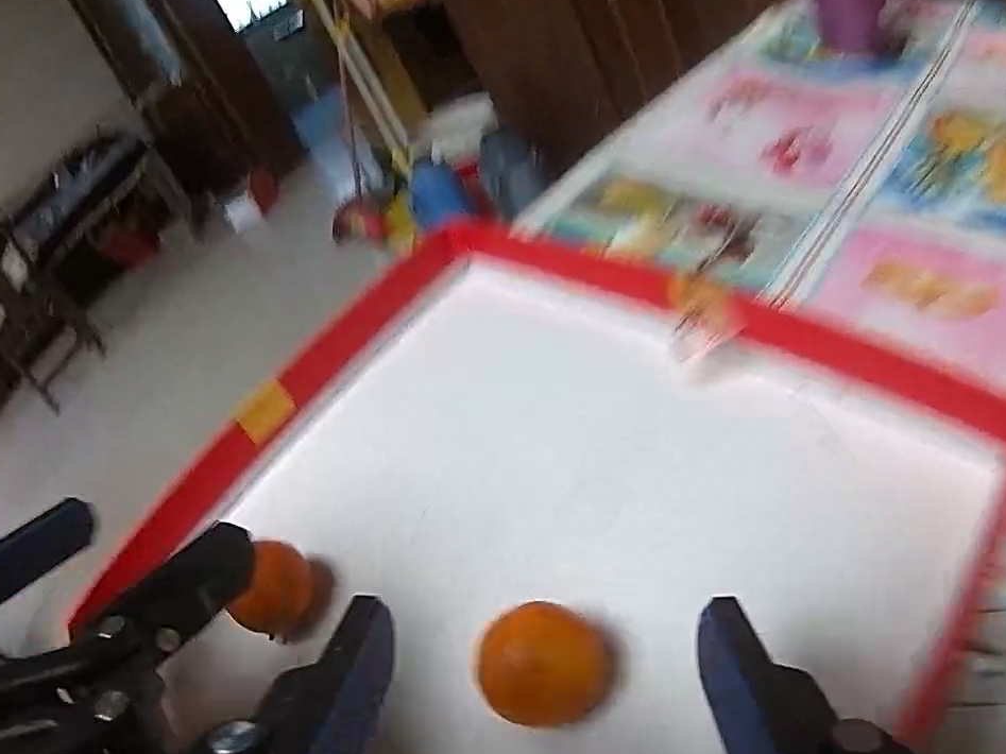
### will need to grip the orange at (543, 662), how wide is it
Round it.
around 3 centimeters

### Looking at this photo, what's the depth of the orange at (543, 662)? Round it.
around 15 centimeters

